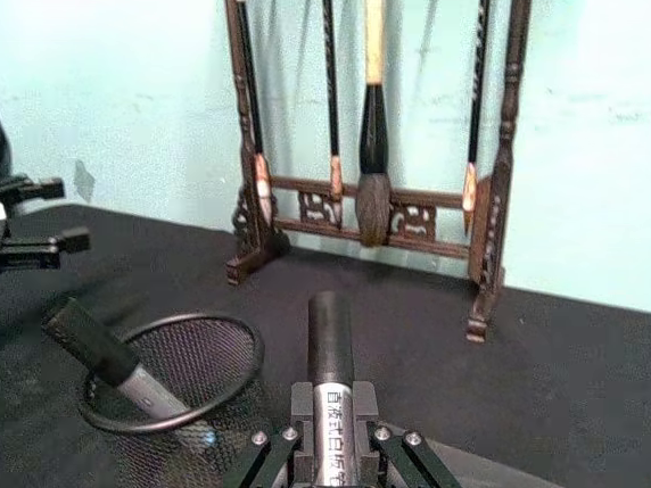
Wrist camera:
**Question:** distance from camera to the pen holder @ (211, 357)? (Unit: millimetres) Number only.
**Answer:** 258

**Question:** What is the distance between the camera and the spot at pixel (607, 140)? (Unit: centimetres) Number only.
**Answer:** 35.6

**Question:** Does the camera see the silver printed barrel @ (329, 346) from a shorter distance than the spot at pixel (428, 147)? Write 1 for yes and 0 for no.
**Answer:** 1

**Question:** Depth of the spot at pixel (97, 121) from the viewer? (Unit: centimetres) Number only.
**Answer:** 68.6

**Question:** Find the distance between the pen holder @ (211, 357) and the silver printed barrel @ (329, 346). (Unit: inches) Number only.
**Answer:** 4.8

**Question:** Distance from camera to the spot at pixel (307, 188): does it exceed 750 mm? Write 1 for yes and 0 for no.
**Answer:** 0

